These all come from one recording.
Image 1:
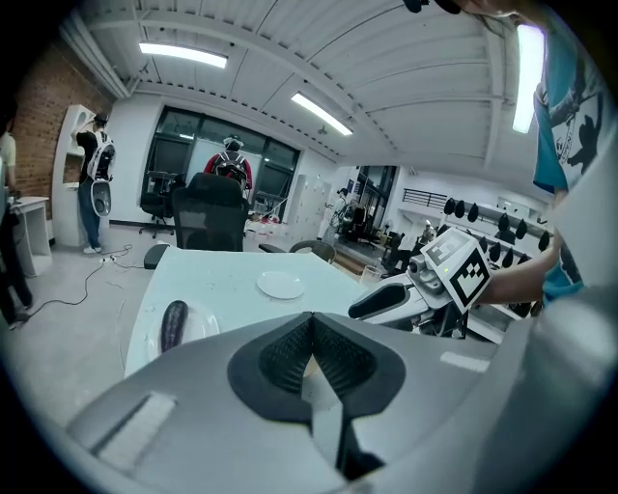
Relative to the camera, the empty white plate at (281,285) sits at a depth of 0.45 metres.
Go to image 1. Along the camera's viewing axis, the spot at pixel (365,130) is 2.40 metres out.
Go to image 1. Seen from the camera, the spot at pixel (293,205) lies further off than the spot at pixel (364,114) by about 1.85 metres.
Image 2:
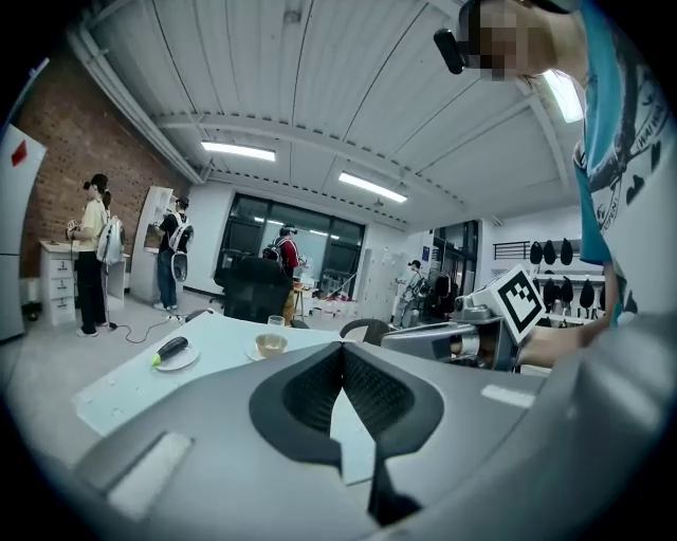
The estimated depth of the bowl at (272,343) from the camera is 0.54 metres.
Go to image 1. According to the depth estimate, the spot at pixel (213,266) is 0.43 metres from the camera.
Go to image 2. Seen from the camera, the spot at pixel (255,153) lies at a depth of 1.84 metres.
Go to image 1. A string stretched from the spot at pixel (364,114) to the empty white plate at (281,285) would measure 2.88 metres.
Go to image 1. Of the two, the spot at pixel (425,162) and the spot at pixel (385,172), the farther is the spot at pixel (385,172).
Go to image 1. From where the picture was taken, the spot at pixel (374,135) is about 2.19 metres away.
